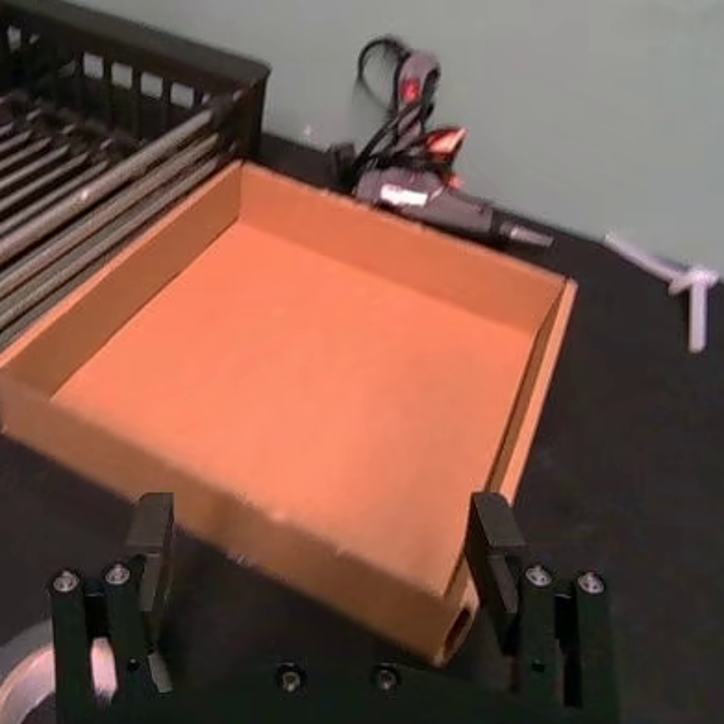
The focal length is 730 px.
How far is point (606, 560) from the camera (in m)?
0.293
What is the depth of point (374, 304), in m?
0.402
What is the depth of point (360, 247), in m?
0.416
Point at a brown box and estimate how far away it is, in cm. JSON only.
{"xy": [306, 363], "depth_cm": 35.9}
